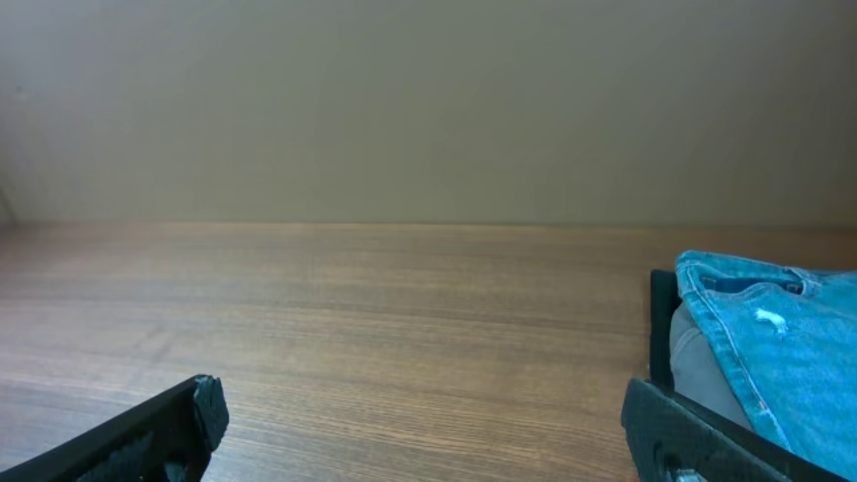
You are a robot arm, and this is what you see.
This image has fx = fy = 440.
Test item: indicate whether the trousers seen at column 698, row 355 is located left or right of the gripper. Reply in plain English. -> My answer: right.
Need depth of the jeans seen at column 785, row 334 from the camera. [meters] Roughly is fine. Reply in plain English. -> Its depth is about 0.31 m.
How far away along the pointing direction is the trousers seen at column 698, row 355 from the gripper fingertips (meters)? Roughly is fine. Reply in plain English. -> 0.17 m.
Should the TCP slide left or right to align with the jeans seen at column 785, row 334? Reply in plain English. -> Right.
